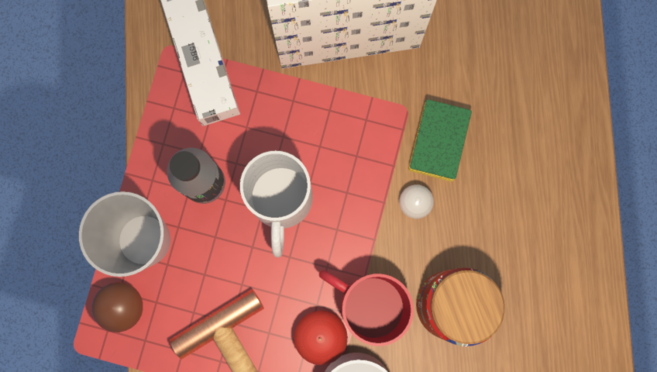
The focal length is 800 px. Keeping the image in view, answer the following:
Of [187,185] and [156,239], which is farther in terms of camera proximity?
[156,239]

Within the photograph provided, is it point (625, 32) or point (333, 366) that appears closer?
point (333, 366)

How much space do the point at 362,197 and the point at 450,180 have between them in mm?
106

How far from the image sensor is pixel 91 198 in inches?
72.62

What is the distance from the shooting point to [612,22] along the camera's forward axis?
1893 millimetres

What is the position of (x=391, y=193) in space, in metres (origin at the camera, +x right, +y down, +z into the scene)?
(0.075, 0.009, 0.957)

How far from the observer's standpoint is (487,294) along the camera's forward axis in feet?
2.663

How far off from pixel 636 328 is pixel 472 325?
1147 millimetres

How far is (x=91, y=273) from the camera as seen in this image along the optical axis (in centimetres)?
182.2

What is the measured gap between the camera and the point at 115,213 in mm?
905

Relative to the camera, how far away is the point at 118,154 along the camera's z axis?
6.094 feet

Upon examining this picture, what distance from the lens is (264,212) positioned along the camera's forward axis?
0.950m

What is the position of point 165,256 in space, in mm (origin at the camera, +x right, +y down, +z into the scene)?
(-193, 84, 948)

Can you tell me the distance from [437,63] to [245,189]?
28.6 centimetres

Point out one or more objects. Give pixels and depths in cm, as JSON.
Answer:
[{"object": "jar", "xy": [461, 306], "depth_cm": 81.0}, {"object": "ball", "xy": [416, 201], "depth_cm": 91.6}]

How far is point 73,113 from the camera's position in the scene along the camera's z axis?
187.1cm

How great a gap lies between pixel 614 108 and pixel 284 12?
1.291 m

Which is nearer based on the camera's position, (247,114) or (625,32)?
(247,114)
